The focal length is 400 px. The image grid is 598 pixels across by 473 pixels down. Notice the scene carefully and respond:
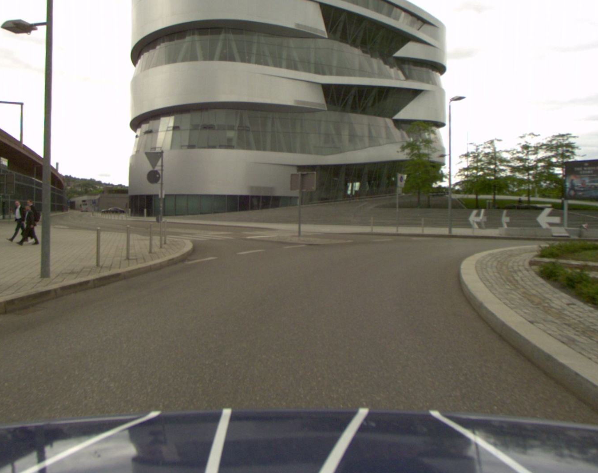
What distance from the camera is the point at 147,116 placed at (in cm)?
7020

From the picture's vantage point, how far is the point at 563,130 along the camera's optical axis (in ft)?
206

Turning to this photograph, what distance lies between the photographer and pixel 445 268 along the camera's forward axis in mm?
10870

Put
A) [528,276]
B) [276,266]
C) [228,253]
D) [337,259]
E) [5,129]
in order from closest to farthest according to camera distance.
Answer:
[528,276], [276,266], [337,259], [228,253], [5,129]

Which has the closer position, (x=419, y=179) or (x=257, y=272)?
(x=257, y=272)

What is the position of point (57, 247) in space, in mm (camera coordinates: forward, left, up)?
(14395, 9470, -457)

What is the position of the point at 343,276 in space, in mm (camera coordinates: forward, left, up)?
(9440, -873, -881)

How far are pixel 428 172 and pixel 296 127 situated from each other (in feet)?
80.8

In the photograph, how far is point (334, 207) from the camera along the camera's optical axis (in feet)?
205

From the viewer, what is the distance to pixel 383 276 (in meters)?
9.63

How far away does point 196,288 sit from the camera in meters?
8.19

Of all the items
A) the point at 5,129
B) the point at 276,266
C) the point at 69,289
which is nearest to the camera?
the point at 69,289

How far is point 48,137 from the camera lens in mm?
6918

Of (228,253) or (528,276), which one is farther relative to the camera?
(228,253)

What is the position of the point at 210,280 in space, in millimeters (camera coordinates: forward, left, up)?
(9137, 2094, -999)

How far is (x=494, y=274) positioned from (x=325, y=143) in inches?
2772

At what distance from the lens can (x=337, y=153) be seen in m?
78.7

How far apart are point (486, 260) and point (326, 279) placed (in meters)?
4.67

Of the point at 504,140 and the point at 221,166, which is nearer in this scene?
the point at 504,140

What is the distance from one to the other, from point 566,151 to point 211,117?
171ft

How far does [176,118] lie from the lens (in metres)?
67.2

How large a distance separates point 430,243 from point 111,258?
44.9 ft

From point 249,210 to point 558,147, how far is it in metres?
44.6
